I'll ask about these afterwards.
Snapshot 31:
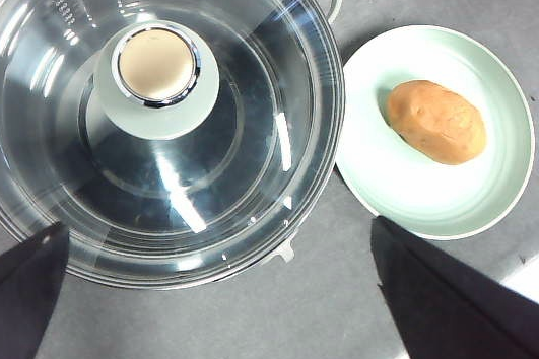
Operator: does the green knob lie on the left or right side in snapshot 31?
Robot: left
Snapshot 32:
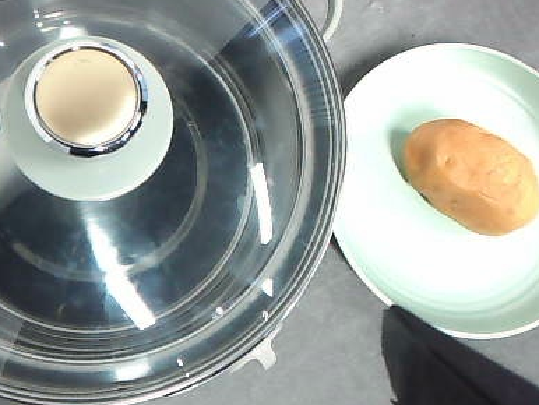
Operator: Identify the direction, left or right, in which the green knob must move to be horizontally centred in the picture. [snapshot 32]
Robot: right
